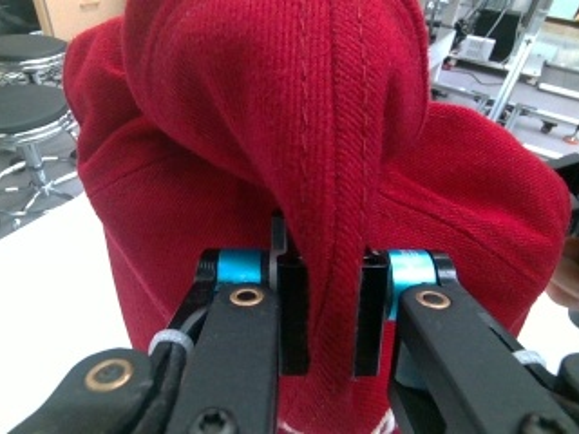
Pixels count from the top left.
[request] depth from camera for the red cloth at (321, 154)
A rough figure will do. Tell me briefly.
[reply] It's about 76 mm away.
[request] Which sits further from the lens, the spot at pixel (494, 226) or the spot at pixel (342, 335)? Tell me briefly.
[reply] That's the spot at pixel (494, 226).
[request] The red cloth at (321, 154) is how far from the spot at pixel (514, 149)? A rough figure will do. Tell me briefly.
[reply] About 74 mm apart.
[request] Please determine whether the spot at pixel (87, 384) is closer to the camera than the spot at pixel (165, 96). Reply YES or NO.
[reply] YES
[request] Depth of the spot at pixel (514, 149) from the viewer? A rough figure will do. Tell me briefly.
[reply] Close to 118 mm.
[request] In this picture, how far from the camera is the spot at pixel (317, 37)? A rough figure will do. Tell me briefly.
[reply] Roughly 75 mm.
